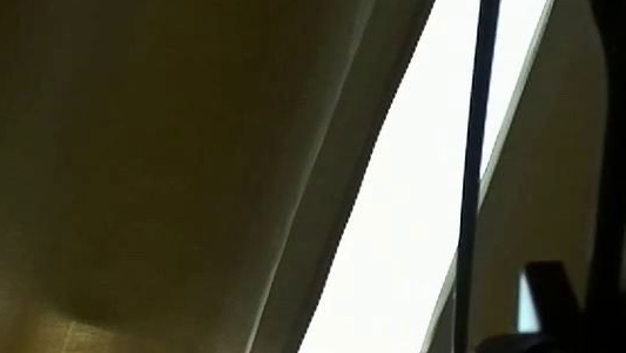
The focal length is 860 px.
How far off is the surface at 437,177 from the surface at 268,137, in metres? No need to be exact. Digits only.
0.28
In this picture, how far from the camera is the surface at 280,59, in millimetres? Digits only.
1041
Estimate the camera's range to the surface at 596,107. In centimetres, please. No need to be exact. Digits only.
120
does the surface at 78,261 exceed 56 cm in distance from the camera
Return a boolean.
true
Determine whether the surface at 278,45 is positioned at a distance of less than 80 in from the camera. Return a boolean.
true
